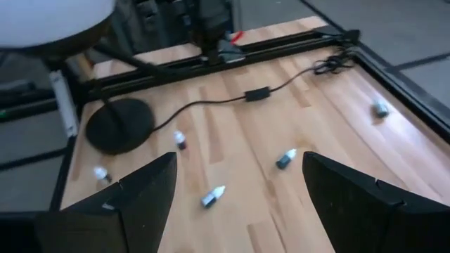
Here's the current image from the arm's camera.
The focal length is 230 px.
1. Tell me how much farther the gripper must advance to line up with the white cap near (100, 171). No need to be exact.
Looks like 10 in.
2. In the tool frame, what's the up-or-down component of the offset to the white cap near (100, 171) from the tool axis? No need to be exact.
It's 7 in down.
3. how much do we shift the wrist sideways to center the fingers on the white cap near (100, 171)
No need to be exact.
Just about 9 in to the left.
